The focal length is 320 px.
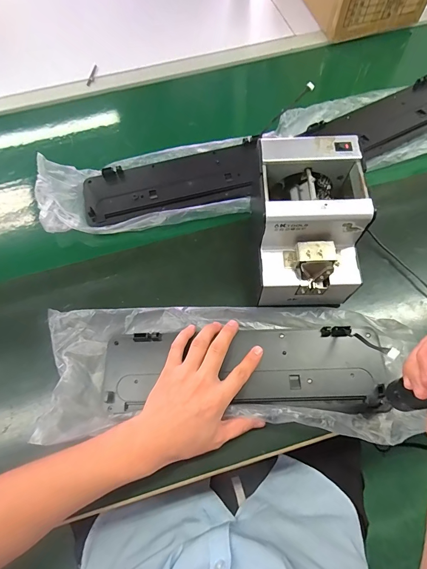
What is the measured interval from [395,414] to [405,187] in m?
0.364

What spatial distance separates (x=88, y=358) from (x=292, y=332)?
0.924 feet

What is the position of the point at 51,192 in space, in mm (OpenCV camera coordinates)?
(-251, -144, 499)

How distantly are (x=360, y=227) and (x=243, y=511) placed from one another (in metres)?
0.422

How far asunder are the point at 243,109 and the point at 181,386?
1089 mm

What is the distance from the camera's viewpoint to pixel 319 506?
1.570ft

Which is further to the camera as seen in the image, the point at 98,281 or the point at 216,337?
the point at 98,281

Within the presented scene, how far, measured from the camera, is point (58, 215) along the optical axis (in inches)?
20.37

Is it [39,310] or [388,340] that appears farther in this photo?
[39,310]

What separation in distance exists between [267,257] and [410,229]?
264 millimetres

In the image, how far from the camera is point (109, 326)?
1.467 ft

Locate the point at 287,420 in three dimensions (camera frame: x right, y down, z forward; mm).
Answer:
(89, 163, 385)

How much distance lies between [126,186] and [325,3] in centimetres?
60.2

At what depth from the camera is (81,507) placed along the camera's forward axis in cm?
35.3

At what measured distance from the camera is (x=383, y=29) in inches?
27.91

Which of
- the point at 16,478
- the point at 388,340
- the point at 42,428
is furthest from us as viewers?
the point at 388,340

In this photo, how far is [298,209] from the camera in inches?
14.61

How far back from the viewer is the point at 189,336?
1.407ft

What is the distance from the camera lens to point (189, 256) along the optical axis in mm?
516

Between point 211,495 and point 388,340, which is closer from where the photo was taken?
point 388,340

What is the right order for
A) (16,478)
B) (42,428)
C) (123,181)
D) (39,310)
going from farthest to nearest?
(123,181)
(39,310)
(42,428)
(16,478)

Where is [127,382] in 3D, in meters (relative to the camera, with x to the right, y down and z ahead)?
(-0.113, 0.130, 0.423)

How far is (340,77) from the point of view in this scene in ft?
2.580
